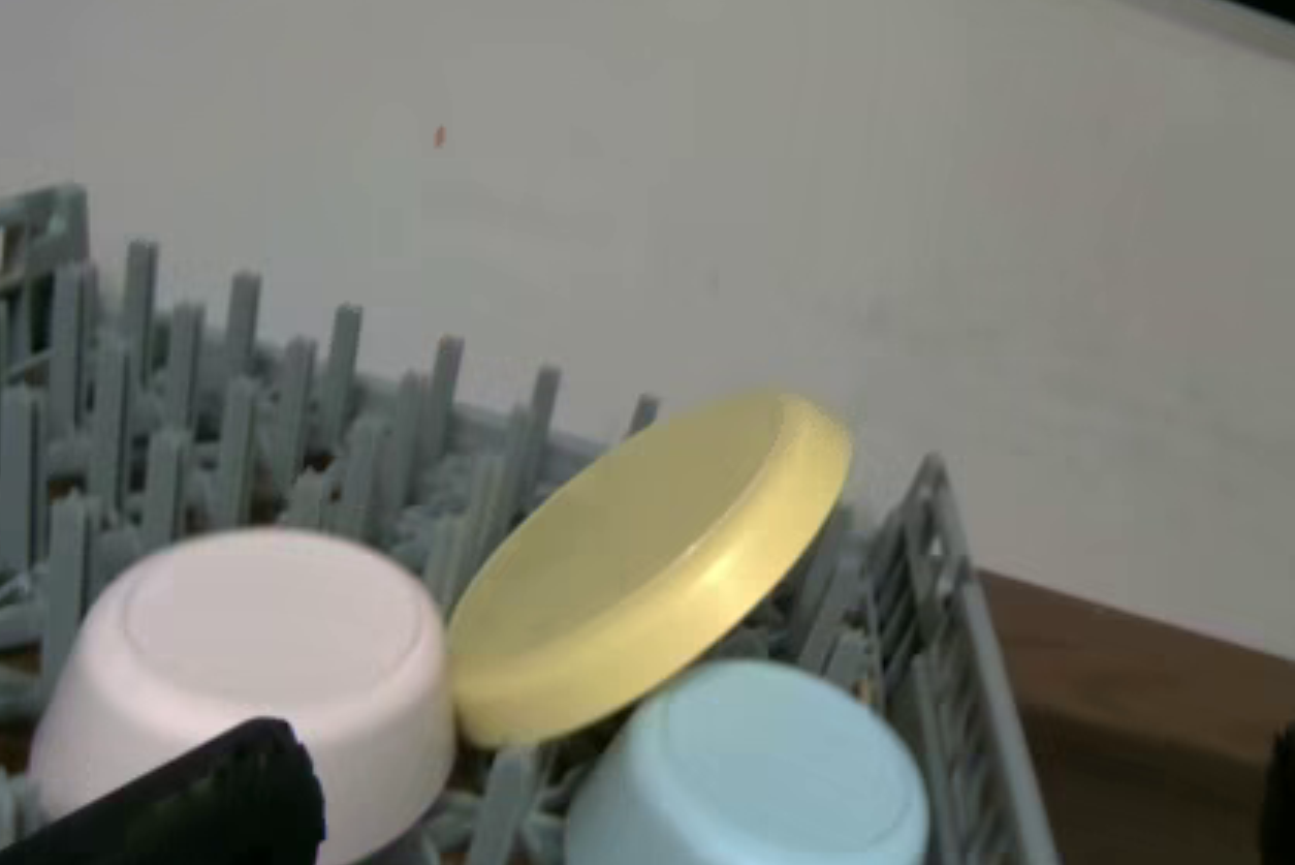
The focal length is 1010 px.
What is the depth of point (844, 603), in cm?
43.9
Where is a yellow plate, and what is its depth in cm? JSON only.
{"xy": [667, 537], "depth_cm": 34.4}
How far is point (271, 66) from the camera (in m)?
0.573
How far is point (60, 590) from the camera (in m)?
0.327
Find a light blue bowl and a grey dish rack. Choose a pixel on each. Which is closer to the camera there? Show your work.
Light blue bowl: at (751, 801), depth ≈ 29.1 cm
Grey dish rack: at (29, 429), depth ≈ 36.4 cm
Comparison: 29.1 < 36.4
Closer: light blue bowl
